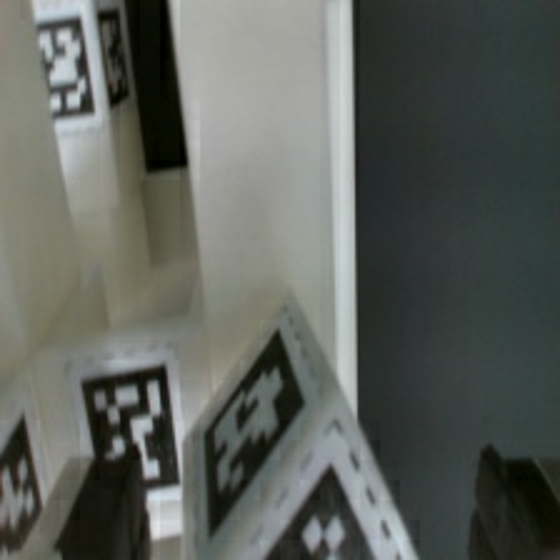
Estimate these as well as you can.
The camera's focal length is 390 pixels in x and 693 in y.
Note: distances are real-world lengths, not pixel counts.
The estimated distance from the spot at [103, 436] to the spot at [163, 43] is 11.0 centimetres.
The distance between the lens and the spot at [246, 246] is 8.8 centimetres.
From the camera's viewpoint, the closer of the spot at [373, 101] and the spot at [443, 473] is the spot at [373, 101].
Between the spot at [163, 43] and the spot at [103, 436], the lens is nearest to the spot at [103, 436].
The estimated depth of the spot at [151, 178] from the camera is 18.2 centimetres.
The direct distance between the spot at [443, 473] and the spot at [393, 286] works out to 7.7 centimetres.
The distance from the camera to the spot at [393, 286] is 20.4 centimetres.
The spot at [151, 178] and the spot at [246, 246] sit about 10.9 centimetres from each other.
